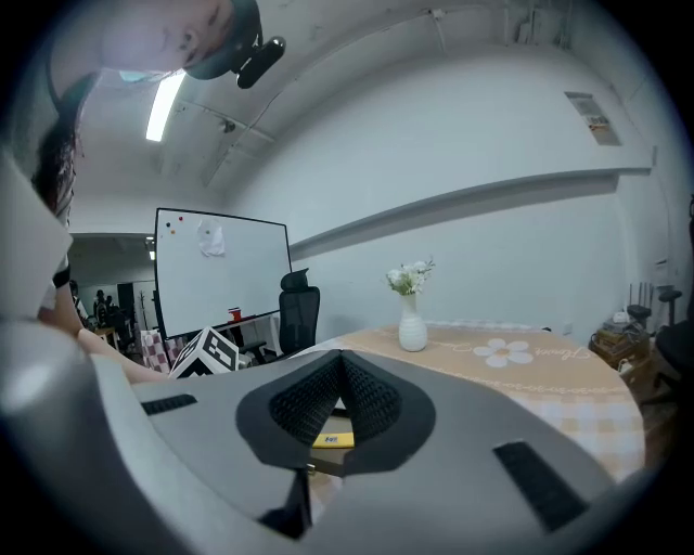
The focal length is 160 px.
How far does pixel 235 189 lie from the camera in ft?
8.163

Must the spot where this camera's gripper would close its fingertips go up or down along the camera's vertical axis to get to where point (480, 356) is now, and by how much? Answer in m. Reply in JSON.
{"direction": "down", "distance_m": 0.194}

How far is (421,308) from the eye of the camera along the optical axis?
47.84 inches

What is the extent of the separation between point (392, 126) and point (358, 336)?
1591 mm

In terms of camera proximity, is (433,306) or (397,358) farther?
(433,306)

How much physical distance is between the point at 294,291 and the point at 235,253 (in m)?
0.599

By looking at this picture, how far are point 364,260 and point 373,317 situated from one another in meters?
0.516

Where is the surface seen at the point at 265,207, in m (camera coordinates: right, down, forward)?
(-1.044, -0.858, 1.972)

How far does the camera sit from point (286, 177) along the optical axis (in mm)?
1723

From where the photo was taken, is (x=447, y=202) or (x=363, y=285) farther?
(x=363, y=285)

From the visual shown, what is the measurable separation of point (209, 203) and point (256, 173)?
4.090 feet

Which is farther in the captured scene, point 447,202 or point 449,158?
point 447,202

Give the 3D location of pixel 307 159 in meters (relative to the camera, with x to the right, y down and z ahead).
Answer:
(-0.392, -1.214, 1.545)

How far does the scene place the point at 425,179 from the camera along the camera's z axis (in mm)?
992

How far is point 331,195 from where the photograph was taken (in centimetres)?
141.5

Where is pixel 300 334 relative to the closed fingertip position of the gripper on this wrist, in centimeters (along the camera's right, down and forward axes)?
(-31.5, 41.5, 105.6)

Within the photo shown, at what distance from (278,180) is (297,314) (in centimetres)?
166.2

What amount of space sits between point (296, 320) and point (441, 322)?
99.1cm

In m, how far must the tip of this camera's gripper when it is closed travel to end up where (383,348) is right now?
0.569

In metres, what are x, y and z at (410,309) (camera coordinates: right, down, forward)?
(0.228, 0.128, 0.529)

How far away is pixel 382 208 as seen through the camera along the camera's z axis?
1.178 meters

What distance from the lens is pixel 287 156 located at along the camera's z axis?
5.615 ft

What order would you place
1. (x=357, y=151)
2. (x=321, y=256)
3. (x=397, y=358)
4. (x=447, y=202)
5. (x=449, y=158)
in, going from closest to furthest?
(x=397, y=358), (x=449, y=158), (x=447, y=202), (x=357, y=151), (x=321, y=256)

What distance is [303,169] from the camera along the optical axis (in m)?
1.583

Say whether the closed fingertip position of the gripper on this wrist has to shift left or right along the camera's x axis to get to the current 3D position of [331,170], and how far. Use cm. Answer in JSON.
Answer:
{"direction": "left", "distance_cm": 11.1}

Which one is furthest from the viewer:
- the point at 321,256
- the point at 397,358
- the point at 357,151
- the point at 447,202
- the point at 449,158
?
the point at 321,256

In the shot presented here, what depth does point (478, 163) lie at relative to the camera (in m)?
0.787
